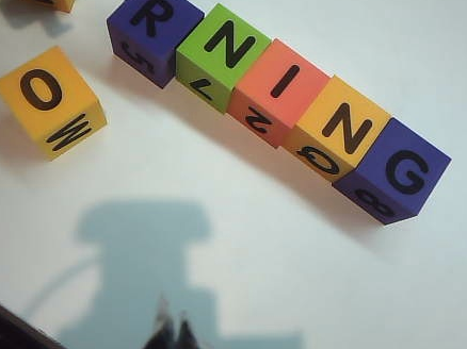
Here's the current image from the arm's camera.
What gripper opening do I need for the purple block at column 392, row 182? roughly 4.8 centimetres
